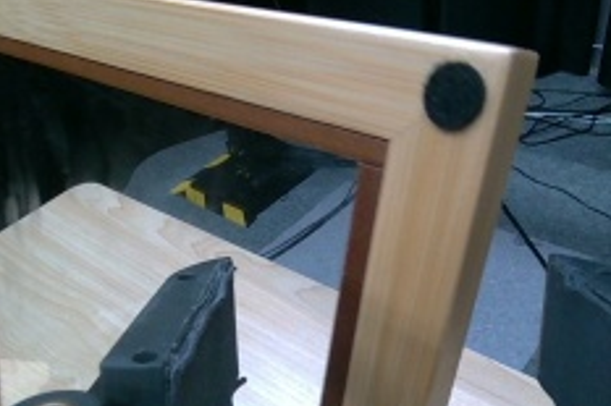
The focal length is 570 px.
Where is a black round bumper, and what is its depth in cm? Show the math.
Location: (457, 98)
Edge pixels: (453, 61), (453, 132)
Apparent size = 132 - 61 = 71 px
True size ~ 1.1 cm
Depth = focal length * true size / apparent size = 570 * 1.1 / 71 = 8.8 cm
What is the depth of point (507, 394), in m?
0.357
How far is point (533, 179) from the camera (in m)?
1.586
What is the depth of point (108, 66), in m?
0.145
